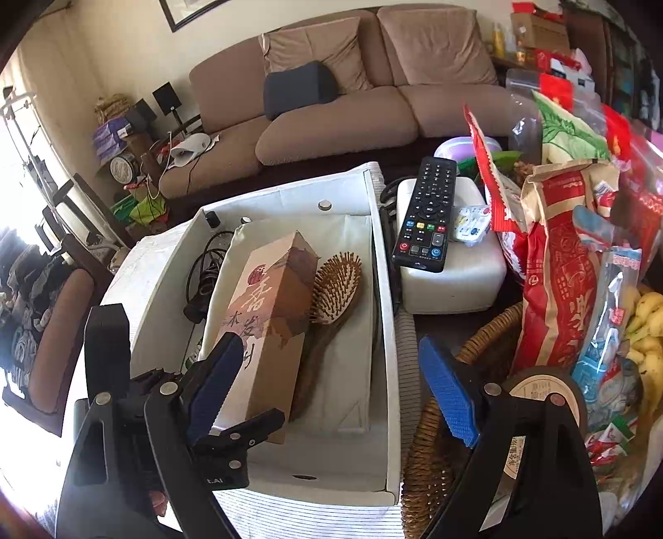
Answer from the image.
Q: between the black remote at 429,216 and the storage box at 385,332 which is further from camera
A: Given the black remote at 429,216 and the storage box at 385,332, the farther one from the lens is the black remote.
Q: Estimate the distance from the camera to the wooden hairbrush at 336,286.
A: The estimated depth of the wooden hairbrush at 336,286 from the camera is 301mm.
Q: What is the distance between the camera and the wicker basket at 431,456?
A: Along the camera's viewing axis, the wicker basket at 431,456 is 144mm out.
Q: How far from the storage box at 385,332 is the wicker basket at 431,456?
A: Between the wicker basket at 431,456 and the storage box at 385,332, the distance is 112mm.
